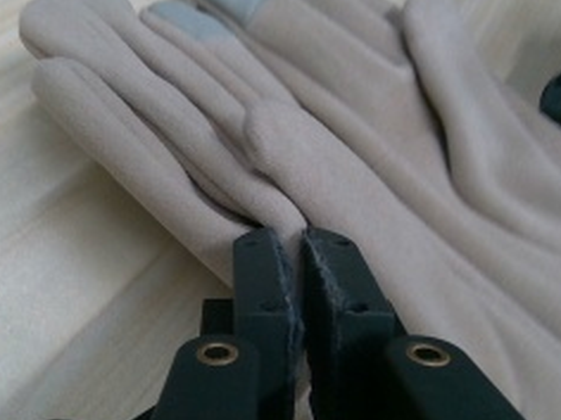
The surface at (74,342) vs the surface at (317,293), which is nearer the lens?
the surface at (317,293)
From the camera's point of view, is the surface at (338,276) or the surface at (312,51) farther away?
the surface at (312,51)
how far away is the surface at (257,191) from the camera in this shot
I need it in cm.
11.7 cm
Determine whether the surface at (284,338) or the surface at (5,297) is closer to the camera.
the surface at (284,338)
